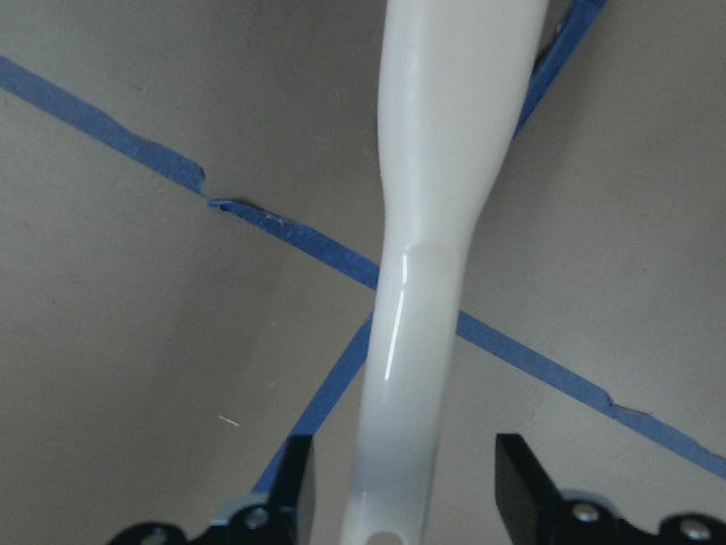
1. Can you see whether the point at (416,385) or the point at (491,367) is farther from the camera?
The point at (491,367).
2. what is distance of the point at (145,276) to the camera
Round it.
Approx. 20 cm.
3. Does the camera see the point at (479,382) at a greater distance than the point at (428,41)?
Yes.
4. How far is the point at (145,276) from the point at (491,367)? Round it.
Approx. 14 cm.
